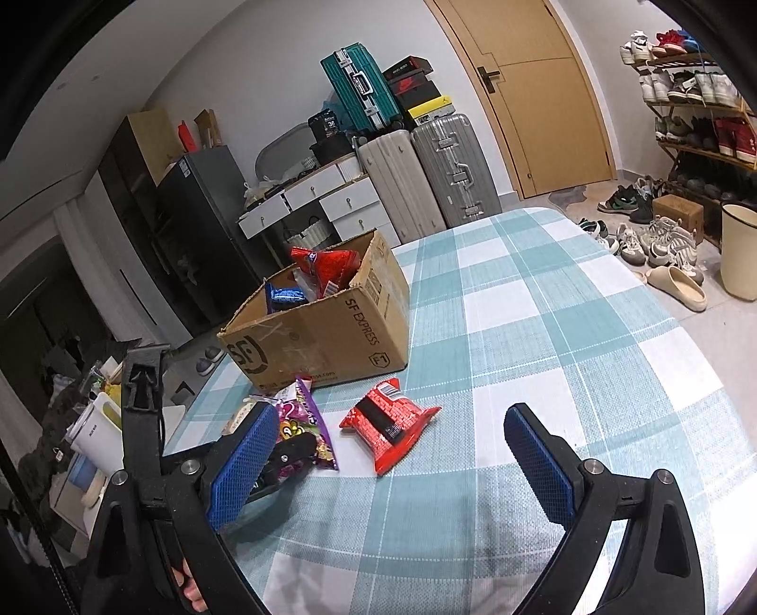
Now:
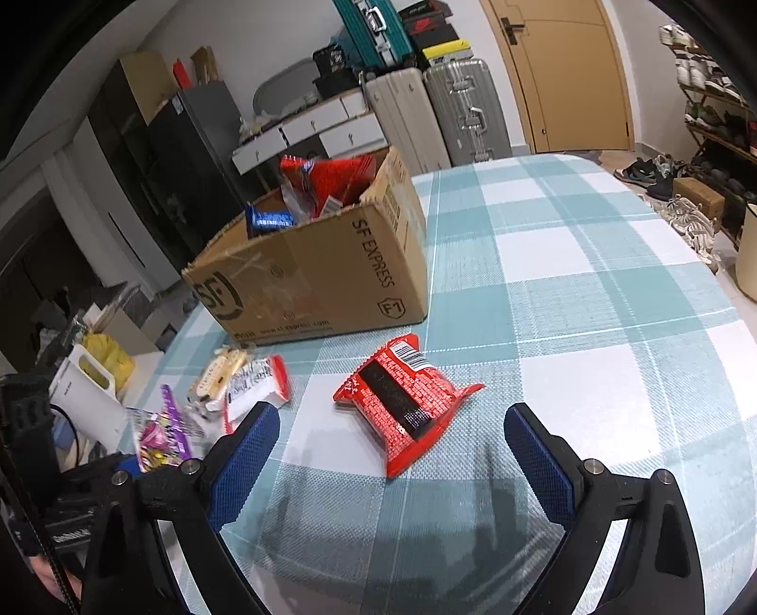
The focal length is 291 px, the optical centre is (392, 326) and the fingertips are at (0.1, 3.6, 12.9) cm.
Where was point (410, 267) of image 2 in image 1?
[390, 330]
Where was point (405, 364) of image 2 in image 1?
[386, 397]
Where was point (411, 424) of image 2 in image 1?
[389, 434]
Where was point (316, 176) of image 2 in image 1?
[319, 265]
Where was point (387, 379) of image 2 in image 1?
[373, 407]
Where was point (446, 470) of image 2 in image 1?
[418, 467]
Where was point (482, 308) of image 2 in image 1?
[448, 354]
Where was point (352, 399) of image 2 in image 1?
[352, 424]
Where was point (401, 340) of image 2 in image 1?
[386, 382]
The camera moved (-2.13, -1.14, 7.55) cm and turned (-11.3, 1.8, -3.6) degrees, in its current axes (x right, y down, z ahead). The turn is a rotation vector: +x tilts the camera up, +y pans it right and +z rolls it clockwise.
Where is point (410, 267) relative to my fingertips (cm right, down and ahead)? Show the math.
Match in image 1: (390, 330)
Lens distortion: small
With the camera's turn undone = (390, 330) rotated by (11.3, -1.8, 3.6) degrees = (382, 272)
Disparity in x = 382 − 410 = -28 px
Pixels from centre = 382 − 392 = -10 px
Depth = (focal length × move right − pixels from centre × move ahead) ÷ disparity = (291 × (-2.13) − (-10) × 7.55) ÷ (-28) = (-619.83 − (-75.5)) ÷ (-28) = -544.33 ÷ (-28) = 19.4 cm
Right of the camera = (x − centre x) × depth ÷ focal length = (410 − 392) × 19.4 ÷ 291 = 1.2 cm
Down from the camera = (y − centre y) × depth ÷ focal length = (267 − 326) × 19.4 ÷ 291 = -3.9 cm
From the fingertips = (right, down, depth) − fingertips = (1.2, -3.9, 19.4) − (0.1, 3.6, 12.9) = (1.1, -7.5, 6.5) cm
Would closing now pinch that exact spot? no
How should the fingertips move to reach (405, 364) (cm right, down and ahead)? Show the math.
Match in image 1: (386, 397)
Lens distortion: small
With the camera's turn undone = (386, 397) rotated by (11.3, -1.8, 3.6) degrees = (375, 338)
Disparity in x = 375 − 405 = -30 px
Pixels from centre = 375 − 392 = -17 px
Depth = (focal length × move right − pixels from centre × move ahead) ÷ disparity = (291 × (-2.13) − (-17) × 7.55) ÷ (-30) = (-619.83 − (-128.35)) ÷ (-30) = -491.48 ÷ (-30) = 16.4 cm
Right of the camera = (x − centre x) × depth ÷ focal length = (405 − 392) × 16.4 ÷ 291 = 0.7 cm
Down from the camera = (y − centre y) × depth ÷ focal length = (364 − 326) × 16.4 ÷ 291 = 2.1 cm
From the fingertips = (right, down, depth) − fingertips = (0.7, 2.1, 16.4) − (0.1, 3.6, 12.9) = (0.6, -1.5, 3.5) cm
Would closing now pinch that exact spot? no
